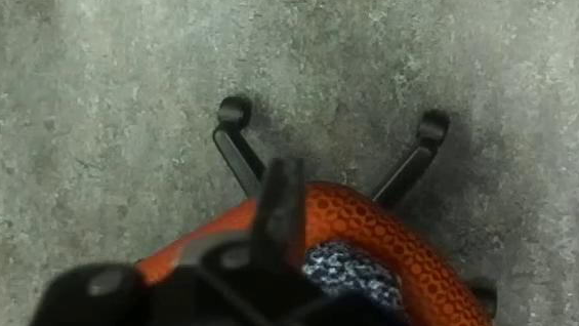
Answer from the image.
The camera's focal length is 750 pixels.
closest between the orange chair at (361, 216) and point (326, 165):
orange chair at (361, 216)
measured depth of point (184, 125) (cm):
150
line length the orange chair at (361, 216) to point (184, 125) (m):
0.72
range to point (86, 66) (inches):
60
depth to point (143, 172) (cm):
157
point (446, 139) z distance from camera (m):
1.30
